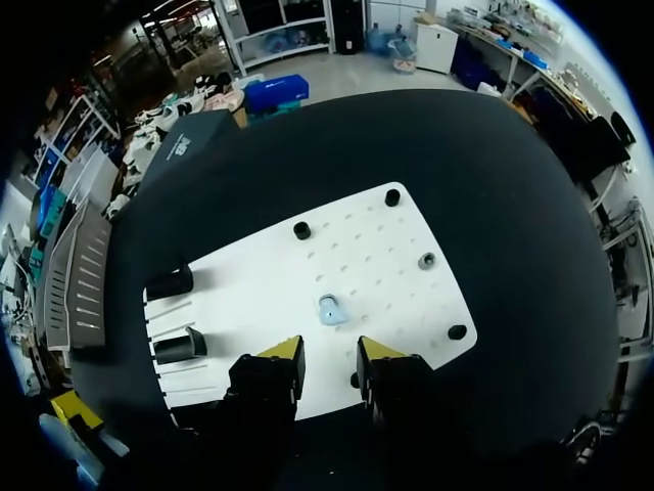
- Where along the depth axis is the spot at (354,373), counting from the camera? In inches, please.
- Roughly 5.4 in
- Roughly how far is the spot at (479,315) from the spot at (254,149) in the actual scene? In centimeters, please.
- Roughly 29.5 cm
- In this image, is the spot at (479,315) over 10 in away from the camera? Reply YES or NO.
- NO
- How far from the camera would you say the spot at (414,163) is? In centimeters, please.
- Roughly 20.0 cm
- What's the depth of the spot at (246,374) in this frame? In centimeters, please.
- Roughly 7.6 cm
